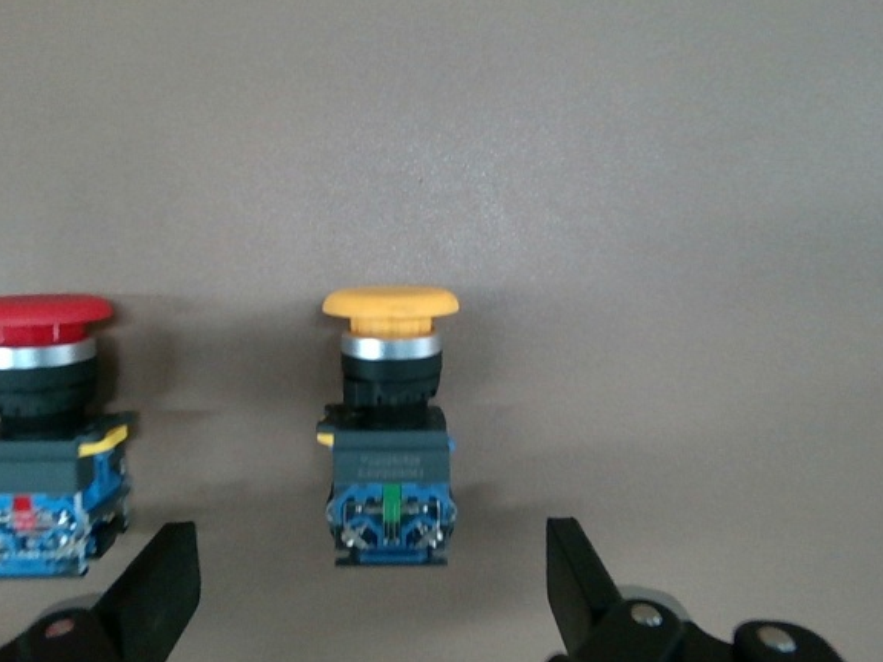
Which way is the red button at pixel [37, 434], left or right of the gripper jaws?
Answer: left
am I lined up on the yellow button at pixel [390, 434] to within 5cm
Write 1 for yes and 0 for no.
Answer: 1
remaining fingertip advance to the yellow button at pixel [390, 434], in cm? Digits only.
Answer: 1
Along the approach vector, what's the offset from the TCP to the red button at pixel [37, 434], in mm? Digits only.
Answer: 9
